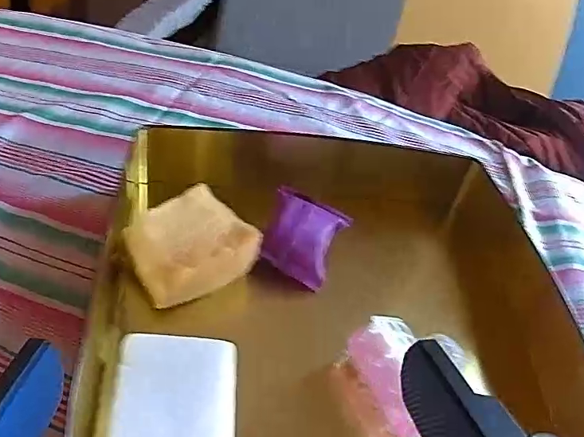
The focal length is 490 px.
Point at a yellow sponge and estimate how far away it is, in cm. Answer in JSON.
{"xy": [190, 244], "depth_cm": 29.2}
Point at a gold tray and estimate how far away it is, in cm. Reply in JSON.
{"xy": [521, 224], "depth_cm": 30.8}
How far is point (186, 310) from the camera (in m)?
0.292
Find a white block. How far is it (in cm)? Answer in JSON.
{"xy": [170, 431], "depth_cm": 20.9}
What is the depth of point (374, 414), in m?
0.250
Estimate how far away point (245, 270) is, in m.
0.313
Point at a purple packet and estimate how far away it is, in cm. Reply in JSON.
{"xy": [306, 236], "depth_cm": 31.4}
